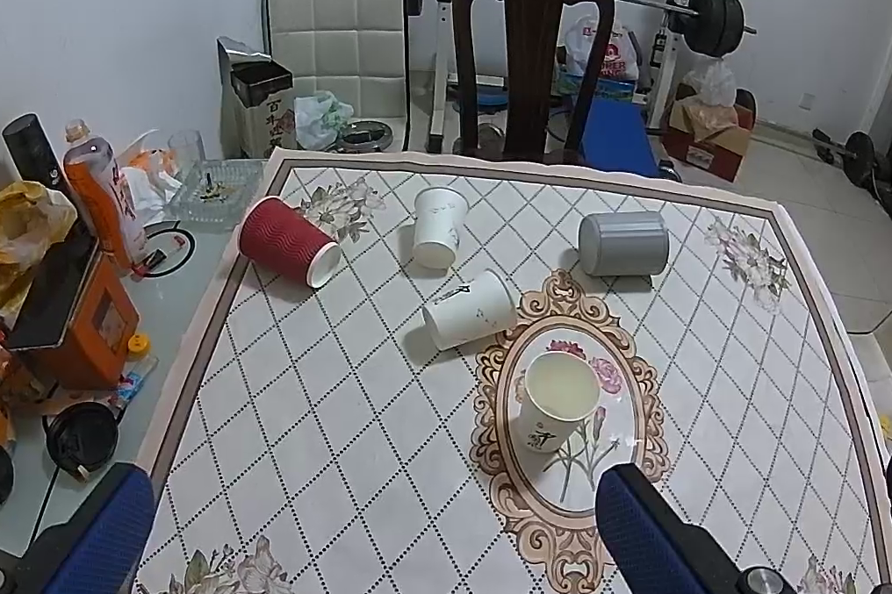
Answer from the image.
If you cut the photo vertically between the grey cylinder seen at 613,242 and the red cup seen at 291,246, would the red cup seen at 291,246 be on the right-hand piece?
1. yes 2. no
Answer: 2.
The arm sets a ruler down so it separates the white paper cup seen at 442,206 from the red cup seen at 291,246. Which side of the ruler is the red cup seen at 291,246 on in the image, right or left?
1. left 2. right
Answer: 1.
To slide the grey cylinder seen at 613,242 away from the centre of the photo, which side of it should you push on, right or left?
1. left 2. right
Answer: 1.
